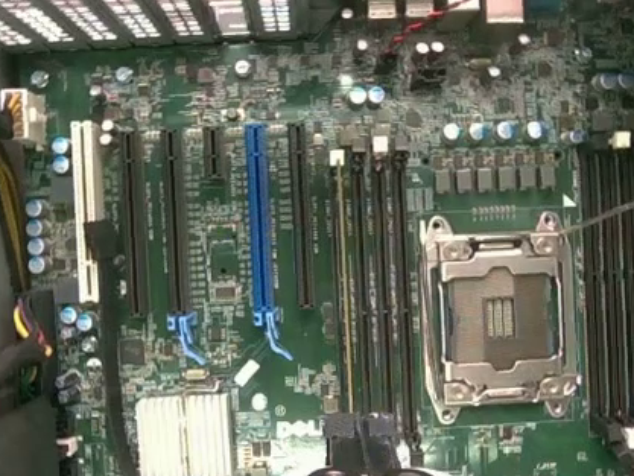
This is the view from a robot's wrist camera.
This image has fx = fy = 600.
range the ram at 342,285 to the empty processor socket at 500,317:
3 inches.
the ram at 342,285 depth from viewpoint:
12 inches.
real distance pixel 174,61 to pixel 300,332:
6 inches.
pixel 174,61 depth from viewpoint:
12 inches.
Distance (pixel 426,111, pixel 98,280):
7 inches.
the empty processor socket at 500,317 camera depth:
12 inches.
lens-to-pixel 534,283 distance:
12 inches.
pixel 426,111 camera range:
12 inches.
